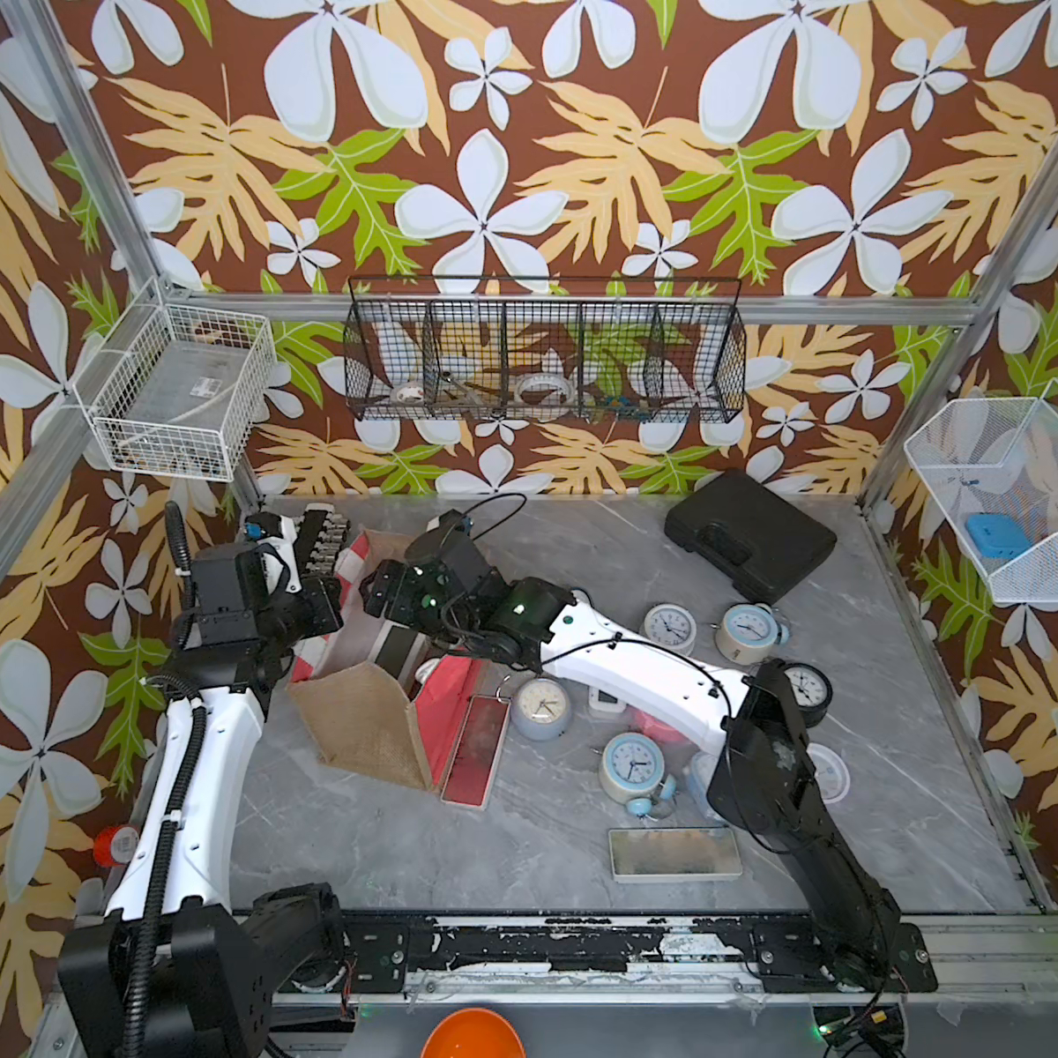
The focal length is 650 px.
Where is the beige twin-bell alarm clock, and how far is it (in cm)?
(755, 628), 100.0 cm
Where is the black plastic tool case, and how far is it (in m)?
(763, 542), 1.091 m
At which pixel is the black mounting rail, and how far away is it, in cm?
(778, 952), 75.6 cm
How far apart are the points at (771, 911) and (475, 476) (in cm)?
84.0
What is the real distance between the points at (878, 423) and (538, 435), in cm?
59.8
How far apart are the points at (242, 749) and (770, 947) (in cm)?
64.3
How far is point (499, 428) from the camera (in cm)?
114.4
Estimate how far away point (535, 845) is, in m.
0.842
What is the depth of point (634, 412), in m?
0.959
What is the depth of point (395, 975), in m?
0.743
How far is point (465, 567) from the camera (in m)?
0.618
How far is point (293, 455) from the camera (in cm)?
118.9
